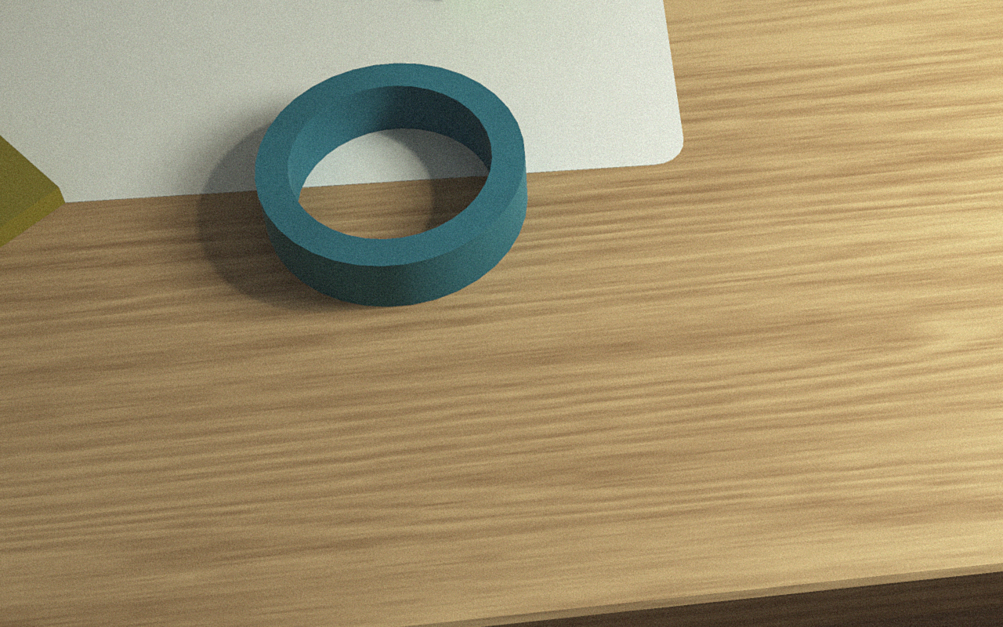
Q1. So how far away from us is point x=423, y=92 in this picture?
A1. Around 61.8 centimetres.

Q2. Distance from point x=936, y=270 to point x=423, y=92?
A2. Just about 20.3 centimetres.

Q3. Is distance camera to point x=984, y=428 smaller than 70 centimetres? Return a boolean.
A3. true

Q4. How far is point x=984, y=428 from point x=277, y=237?
A4. ~25.7 centimetres

Q5. Looking at this photo, what's the depth of point x=936, y=270?
A5. Maybe 58.3 centimetres.

Q6. what depth is point x=427, y=363 at
A6. Close to 57.0 centimetres.

